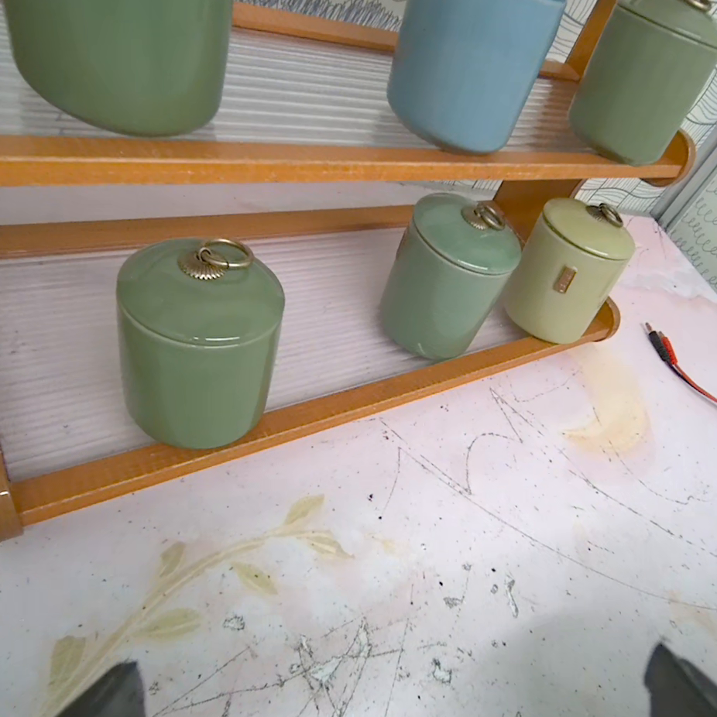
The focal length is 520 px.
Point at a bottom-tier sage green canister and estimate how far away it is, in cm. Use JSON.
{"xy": [201, 302], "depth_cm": 23.2}
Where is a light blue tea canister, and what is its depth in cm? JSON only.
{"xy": [485, 5], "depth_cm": 23.3}
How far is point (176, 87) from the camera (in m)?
0.190
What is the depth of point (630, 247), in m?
0.409
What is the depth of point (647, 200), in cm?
80.2
